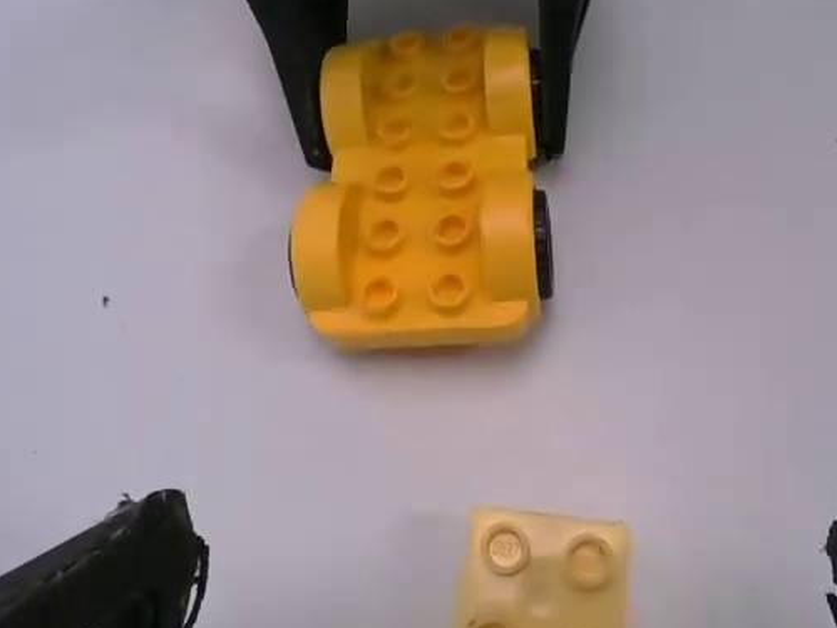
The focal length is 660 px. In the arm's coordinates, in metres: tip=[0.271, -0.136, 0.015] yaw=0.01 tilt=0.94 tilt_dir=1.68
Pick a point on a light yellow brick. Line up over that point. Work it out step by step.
Light yellow brick: pixel (543, 598)
Spot straight below the gripper: (533, 556)
Offset right in the picture ≈ 0.002 m
Offset up in the picture ≈ -0.007 m
Picture right, in the arm's axes = (cos(yaw), sin(yaw)) = (cos(0.01), sin(0.01)) = (1.000, 0.010)
Picture up, in the arm's axes = (-sin(yaw), cos(yaw)) = (-0.010, 1.000)
Move = offset right * picture right + offset up * picture up = 0.002 * (1.000, 0.010) + (-0.007) * (-0.010, 1.000) = (0.002, -0.007) m
Goal = tip + move = (0.271, -0.136) + (0.002, -0.007) = (0.273, -0.143) m
Length of the move = sqrt(0.002^2 + (-0.007)^2) = 0.007 m
Lined up to begin with (within 0.02 m)? 0.007 < 0.02, so yes
